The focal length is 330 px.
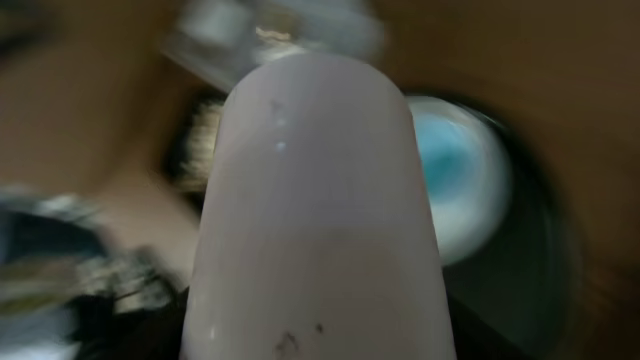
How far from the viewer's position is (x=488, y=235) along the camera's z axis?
0.311 metres

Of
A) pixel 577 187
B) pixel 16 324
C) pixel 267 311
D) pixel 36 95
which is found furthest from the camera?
pixel 36 95

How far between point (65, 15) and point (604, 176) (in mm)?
926

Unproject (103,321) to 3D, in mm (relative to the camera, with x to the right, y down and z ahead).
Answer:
(-276, 184, 415)

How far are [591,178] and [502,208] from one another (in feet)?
0.244

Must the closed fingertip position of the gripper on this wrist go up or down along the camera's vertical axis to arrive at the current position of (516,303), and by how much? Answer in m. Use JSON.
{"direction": "down", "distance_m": 0.076}

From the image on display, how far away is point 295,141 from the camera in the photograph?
76 millimetres

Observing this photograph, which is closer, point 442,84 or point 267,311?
point 267,311

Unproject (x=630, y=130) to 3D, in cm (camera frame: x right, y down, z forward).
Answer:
(26.8, -4.2, 27.6)

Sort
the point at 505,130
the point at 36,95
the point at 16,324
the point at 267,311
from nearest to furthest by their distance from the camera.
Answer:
the point at 267,311 → the point at 505,130 → the point at 16,324 → the point at 36,95

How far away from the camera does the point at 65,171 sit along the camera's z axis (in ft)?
2.647

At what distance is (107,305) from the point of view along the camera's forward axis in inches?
17.17

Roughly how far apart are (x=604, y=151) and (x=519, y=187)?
7.2cm

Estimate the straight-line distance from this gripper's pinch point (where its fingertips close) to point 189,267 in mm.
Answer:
502

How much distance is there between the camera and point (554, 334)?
0.267m

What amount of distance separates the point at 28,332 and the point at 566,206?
567 millimetres

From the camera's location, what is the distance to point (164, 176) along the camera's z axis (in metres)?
0.641

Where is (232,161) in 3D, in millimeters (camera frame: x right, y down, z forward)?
(-21, -4, 82)

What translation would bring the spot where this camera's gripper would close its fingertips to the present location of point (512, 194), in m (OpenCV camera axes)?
(0.186, -0.020, 0.212)

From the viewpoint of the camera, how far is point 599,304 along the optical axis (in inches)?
10.17

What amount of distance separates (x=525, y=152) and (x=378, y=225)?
31.1 centimetres

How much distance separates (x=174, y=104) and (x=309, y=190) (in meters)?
0.710

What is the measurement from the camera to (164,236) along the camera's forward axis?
59.4cm

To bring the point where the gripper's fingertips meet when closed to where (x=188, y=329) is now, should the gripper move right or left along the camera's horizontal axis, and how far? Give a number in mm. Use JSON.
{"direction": "left", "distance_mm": 26}

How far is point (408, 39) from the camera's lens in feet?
1.373

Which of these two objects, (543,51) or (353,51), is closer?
(543,51)
